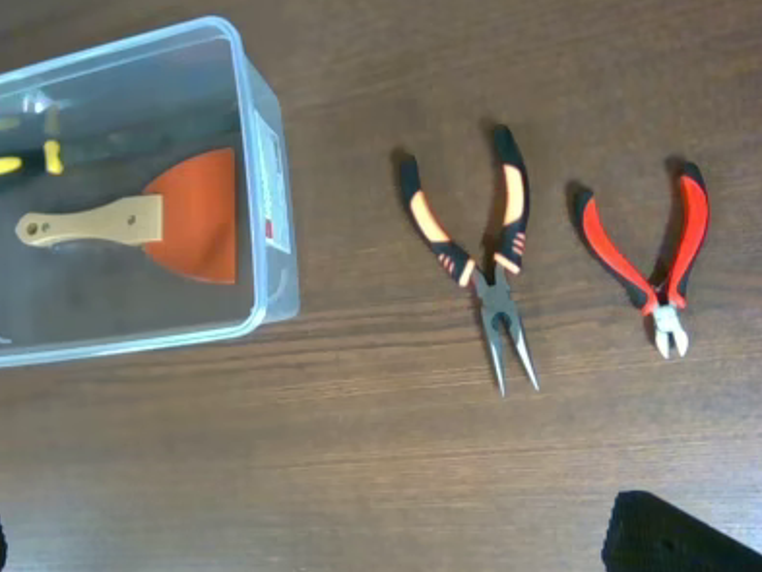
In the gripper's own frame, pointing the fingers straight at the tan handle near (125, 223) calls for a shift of 5.3 inches to the left and 3.0 inches down.
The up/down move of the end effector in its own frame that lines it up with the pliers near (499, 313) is 4.0 inches down.
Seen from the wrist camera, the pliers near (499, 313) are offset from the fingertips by 4.7 inches to the right.
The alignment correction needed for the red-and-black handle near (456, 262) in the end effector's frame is 3.7 inches to the right and 3.0 inches down.
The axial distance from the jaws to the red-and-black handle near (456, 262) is 11.6 inches.
